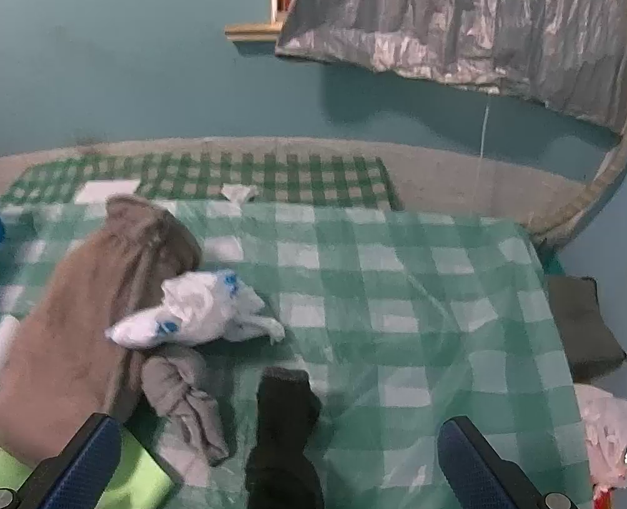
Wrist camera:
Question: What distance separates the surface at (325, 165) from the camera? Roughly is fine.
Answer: ~102 cm

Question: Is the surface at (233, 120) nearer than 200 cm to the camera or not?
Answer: Yes

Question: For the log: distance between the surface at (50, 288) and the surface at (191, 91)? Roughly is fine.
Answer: ~85 cm

